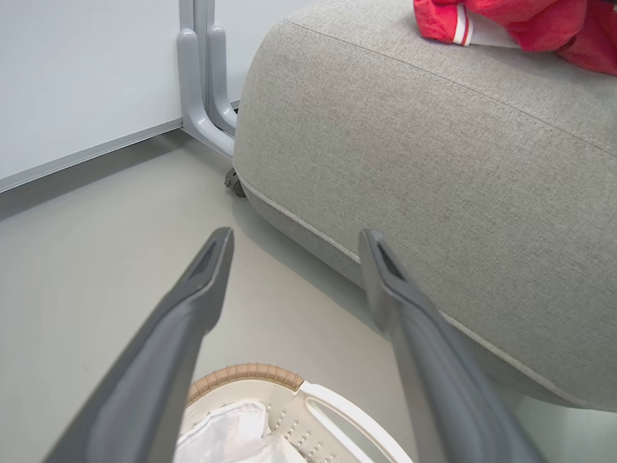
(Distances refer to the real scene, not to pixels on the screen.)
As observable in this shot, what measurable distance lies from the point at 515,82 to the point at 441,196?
4.36 inches

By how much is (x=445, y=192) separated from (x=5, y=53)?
506mm

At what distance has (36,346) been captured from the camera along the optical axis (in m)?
0.332

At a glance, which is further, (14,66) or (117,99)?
(117,99)

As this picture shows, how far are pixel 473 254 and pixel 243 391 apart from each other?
0.775ft

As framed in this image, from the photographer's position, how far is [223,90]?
624 millimetres

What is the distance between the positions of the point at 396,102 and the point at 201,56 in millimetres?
433

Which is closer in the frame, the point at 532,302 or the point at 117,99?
the point at 532,302

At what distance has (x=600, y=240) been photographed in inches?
9.76

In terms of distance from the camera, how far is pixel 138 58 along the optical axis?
0.456m

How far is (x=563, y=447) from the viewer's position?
1.335 feet

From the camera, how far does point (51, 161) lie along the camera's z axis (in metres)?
0.428

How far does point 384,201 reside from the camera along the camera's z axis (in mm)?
323

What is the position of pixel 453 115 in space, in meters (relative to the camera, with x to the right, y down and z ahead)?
(0.123, -0.099, 0.270)

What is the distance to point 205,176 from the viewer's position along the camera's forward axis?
0.603 meters

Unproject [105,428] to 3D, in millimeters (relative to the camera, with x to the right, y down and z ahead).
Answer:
(-34, 33, 49)

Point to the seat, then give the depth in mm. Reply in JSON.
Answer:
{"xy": [454, 161], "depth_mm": 275}

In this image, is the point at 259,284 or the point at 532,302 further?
the point at 259,284
